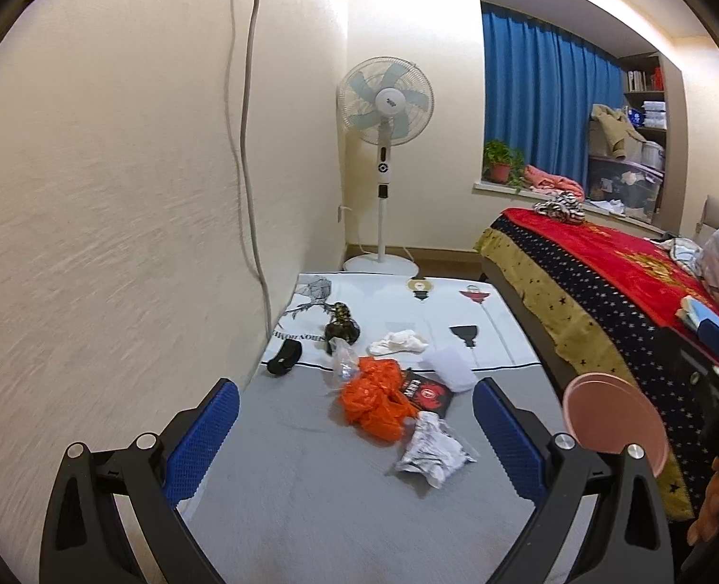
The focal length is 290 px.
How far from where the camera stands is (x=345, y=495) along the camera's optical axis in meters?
0.254

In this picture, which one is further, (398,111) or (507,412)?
(398,111)

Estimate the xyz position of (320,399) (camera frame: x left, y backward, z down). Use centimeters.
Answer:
(5.4, -38.2, 14.8)

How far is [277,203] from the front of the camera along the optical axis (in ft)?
1.702

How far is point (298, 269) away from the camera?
0.702m

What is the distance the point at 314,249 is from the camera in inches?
34.58

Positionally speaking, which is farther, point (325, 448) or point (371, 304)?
point (371, 304)

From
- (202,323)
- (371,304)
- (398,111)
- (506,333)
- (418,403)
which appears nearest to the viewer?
(202,323)

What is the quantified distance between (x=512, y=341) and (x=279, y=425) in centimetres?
42.6

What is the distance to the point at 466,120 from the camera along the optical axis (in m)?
1.372

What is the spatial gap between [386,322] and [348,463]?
31.0 cm

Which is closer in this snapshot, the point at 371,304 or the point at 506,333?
the point at 506,333

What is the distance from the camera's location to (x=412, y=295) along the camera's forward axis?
0.647 meters

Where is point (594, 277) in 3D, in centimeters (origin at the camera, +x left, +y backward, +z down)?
(-57.0, -54.3, -3.8)

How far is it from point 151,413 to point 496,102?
2605mm

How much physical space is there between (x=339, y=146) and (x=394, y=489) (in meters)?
1.396

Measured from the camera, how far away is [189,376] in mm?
259

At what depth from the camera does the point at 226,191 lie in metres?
0.324

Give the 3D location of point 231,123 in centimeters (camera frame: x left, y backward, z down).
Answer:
(16.3, -30.5, -21.6)

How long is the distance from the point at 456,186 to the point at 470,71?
0.728 metres

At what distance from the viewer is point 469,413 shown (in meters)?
0.358

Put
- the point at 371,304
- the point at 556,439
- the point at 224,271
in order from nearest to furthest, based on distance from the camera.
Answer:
the point at 556,439 < the point at 224,271 < the point at 371,304

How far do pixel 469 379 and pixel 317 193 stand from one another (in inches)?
28.31
